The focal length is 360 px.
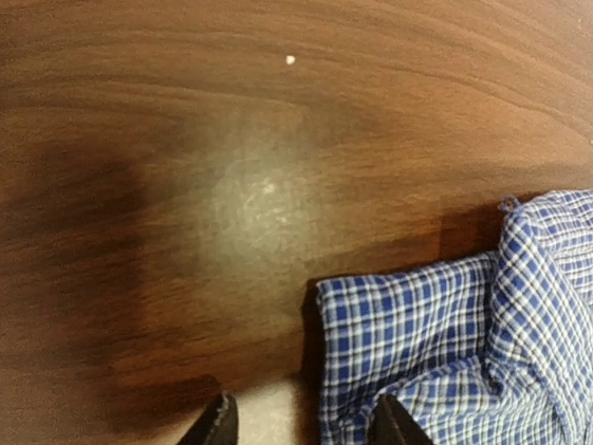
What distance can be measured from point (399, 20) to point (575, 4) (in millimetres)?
205

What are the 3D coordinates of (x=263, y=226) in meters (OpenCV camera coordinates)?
(-0.010, 0.001, 0.105)

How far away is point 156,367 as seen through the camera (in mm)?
94

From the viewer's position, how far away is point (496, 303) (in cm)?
10.5

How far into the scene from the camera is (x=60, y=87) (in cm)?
8.3

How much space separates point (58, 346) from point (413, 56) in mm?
157

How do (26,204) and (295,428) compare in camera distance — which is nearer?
(26,204)

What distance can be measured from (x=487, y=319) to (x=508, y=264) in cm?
2.3

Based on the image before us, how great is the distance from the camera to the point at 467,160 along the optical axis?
0.13 metres

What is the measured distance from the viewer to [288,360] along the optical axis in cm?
10.8

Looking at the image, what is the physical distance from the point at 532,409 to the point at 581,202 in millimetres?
102

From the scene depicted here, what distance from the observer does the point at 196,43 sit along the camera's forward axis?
0.10m

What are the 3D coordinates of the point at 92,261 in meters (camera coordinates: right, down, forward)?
(-0.057, 0.011, 0.088)

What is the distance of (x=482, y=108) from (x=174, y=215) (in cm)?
13.1

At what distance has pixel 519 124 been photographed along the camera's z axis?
0.477 ft

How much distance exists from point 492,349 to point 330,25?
0.409ft

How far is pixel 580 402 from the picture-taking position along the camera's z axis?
10.8 cm

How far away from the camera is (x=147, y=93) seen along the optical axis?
0.09 metres

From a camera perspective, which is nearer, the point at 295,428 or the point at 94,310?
the point at 94,310

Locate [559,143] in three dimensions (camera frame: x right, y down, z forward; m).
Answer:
(0.148, -0.045, 0.160)
